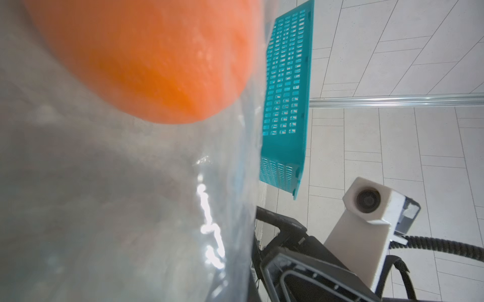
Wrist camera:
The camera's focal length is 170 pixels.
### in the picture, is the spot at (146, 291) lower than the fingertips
Yes.

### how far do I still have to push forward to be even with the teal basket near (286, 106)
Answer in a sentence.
The approach-axis offset between the TCP and the teal basket near (286, 106) is 20.6 cm.

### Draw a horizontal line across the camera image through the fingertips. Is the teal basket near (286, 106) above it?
Yes.

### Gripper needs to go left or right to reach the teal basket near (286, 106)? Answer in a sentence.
In the photo, the teal basket near (286, 106) is found to the right of the gripper.

